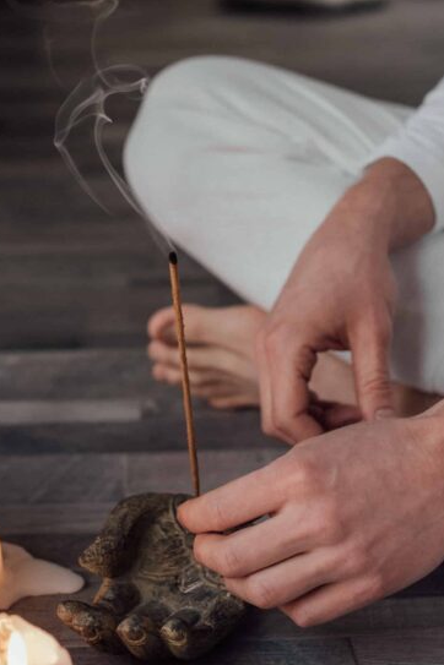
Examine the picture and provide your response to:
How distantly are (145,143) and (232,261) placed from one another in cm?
20

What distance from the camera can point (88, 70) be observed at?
3.48 meters

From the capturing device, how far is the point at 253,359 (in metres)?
1.37

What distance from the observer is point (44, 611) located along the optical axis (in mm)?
1070

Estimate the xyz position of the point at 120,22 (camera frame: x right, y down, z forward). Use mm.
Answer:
(-346, -1063, 4316)

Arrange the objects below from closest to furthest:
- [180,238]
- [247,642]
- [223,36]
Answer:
[247,642] < [180,238] < [223,36]

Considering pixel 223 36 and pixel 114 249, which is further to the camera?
pixel 223 36

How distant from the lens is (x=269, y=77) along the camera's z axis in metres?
1.47

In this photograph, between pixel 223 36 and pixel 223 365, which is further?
pixel 223 36

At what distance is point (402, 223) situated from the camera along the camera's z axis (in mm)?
1160

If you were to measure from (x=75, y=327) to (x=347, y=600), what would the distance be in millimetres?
892

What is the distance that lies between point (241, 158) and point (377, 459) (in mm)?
582

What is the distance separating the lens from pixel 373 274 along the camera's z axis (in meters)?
1.08

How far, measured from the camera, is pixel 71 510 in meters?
1.23

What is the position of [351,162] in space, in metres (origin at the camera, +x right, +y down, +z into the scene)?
(0.14, -0.18, 1.37)

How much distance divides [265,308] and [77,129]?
1.65 metres

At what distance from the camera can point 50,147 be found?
2.71 m

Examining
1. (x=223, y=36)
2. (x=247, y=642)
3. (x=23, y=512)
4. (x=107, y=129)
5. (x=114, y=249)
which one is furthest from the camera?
(x=223, y=36)

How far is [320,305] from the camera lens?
3.47ft

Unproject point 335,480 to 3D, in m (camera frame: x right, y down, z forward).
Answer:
(0.07, 0.10, 0.85)

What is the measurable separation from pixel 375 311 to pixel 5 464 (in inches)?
18.2

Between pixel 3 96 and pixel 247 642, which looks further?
pixel 3 96

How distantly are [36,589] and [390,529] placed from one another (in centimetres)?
36
